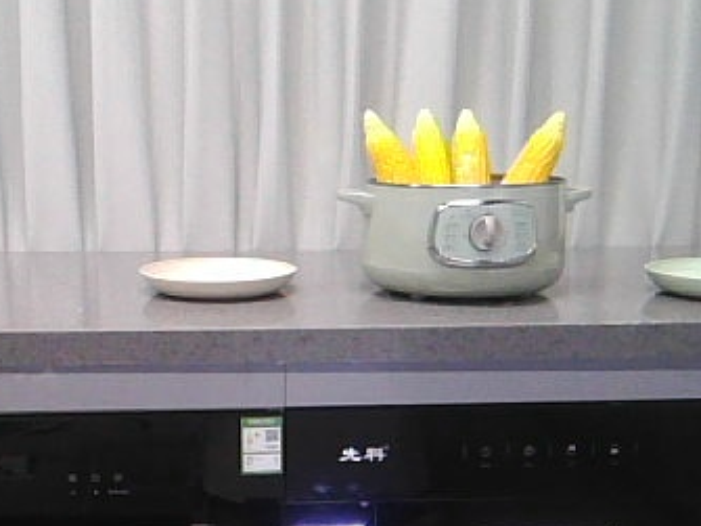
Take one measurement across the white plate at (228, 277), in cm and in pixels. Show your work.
Real size ~ 17.0 cm
Edge pixels: (145, 277), (289, 277)
Apparent size = 289 - 145 = 144 px
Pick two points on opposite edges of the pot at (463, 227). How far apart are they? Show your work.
Real size ~ 12.2 cm
Edge pixels: (463, 186), (464, 297)
Apparent size = sqrt((464 - 463)**2 + (297 - 186)**2) = 111 px
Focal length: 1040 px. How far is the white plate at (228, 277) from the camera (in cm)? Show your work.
Depth = focal length * real size / apparent size = 1040 * 17.0 / 144 = 122.8 cm
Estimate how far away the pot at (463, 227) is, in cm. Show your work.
Depth = focal length * real size / apparent size = 1040 * 12.2 / 111 = 114.3 cm
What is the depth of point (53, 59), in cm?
158.6
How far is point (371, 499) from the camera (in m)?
1.131
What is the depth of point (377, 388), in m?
1.097
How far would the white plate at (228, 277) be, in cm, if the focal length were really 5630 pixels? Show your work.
Depth = focal length * real size / apparent size = 5630 * 17.0 / 144 = 664.7 cm
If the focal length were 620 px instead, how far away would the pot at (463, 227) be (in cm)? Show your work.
Depth = focal length * real size / apparent size = 620 * 12.2 / 111 = 68.1 cm
